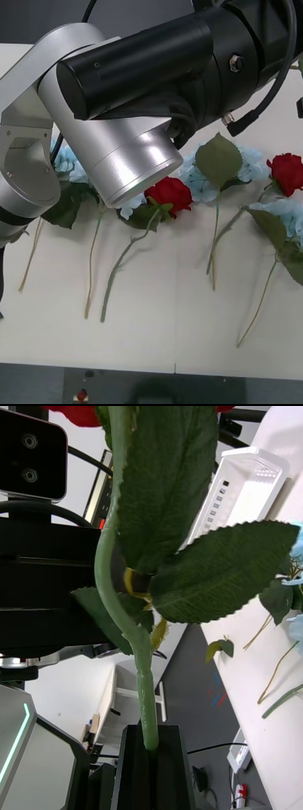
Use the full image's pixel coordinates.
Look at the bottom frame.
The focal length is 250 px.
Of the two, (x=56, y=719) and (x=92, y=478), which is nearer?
(x=92, y=478)

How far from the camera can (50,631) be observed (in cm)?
12.9

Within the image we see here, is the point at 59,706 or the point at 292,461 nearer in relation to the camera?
the point at 292,461

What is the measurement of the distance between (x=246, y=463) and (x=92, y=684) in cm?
319.7

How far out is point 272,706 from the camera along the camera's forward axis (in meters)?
0.483

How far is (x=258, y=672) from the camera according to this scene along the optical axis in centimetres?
54.5

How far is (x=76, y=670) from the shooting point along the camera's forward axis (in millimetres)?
3212

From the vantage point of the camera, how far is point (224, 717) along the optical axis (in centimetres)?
188.9

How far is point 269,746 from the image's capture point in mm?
462

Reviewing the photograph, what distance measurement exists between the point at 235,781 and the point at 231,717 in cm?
39.1

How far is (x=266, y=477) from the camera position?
70.3 centimetres

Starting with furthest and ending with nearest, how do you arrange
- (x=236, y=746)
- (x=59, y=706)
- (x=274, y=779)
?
(x=59, y=706)
(x=236, y=746)
(x=274, y=779)

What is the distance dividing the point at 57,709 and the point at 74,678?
0.695 metres

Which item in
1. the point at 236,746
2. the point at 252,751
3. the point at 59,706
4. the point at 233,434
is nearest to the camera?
the point at 252,751

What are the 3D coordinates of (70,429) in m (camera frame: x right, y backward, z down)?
(-0.621, -1.970, -1.441)

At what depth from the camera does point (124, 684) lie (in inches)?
136.42

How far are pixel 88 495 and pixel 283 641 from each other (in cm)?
216.4

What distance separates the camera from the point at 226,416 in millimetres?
977

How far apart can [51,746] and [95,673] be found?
2.974m

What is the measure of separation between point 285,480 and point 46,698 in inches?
144.18

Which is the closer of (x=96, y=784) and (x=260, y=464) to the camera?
(x=96, y=784)

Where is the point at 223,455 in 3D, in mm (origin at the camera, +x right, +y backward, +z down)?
(238, -774, -486)

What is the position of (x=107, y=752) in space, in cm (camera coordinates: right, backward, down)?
(-60.8, -368.1, 214.6)
